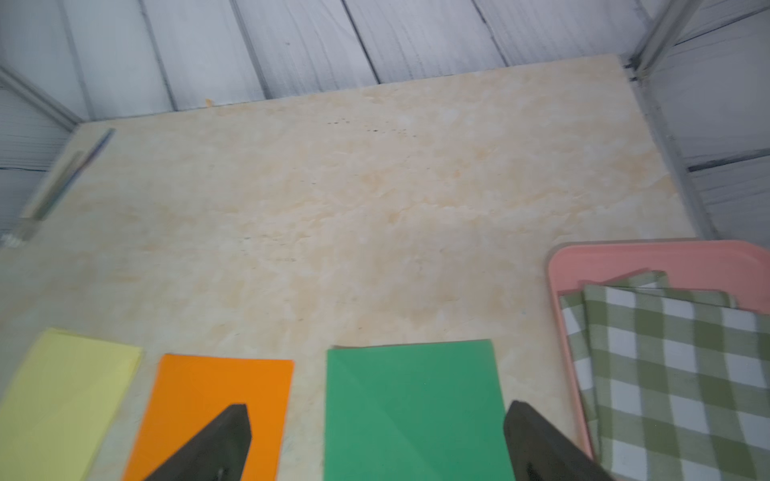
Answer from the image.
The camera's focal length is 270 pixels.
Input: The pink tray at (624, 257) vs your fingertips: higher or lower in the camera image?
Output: higher
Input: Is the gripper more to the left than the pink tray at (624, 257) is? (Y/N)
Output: Y
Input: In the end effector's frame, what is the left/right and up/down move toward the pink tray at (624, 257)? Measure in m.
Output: 0.280 metres to the right, 0.056 metres down
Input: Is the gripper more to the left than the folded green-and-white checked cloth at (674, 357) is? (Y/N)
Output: Y
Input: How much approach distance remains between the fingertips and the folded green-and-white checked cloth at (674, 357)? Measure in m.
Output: 0.125 metres
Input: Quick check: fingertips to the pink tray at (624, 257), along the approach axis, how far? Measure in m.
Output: 0.215 metres
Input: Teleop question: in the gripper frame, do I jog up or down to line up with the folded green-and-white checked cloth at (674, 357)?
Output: down
